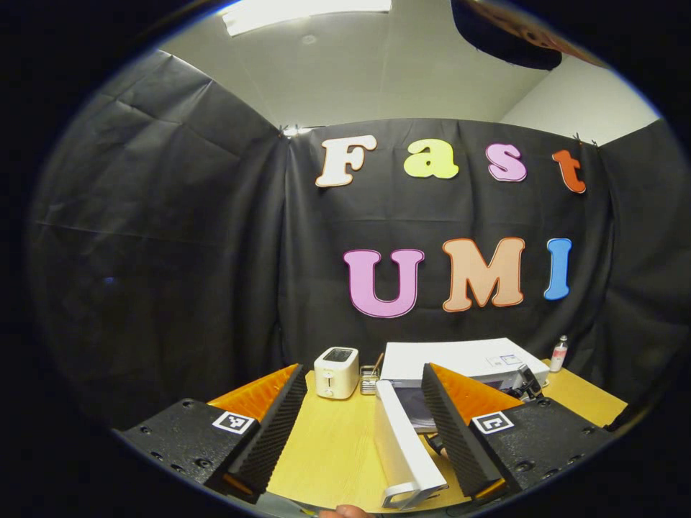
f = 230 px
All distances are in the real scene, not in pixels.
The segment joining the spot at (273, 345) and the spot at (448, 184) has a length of 105.7 centimetres.
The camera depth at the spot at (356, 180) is 95.1 centimetres.
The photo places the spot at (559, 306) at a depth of 63.8 centimetres.
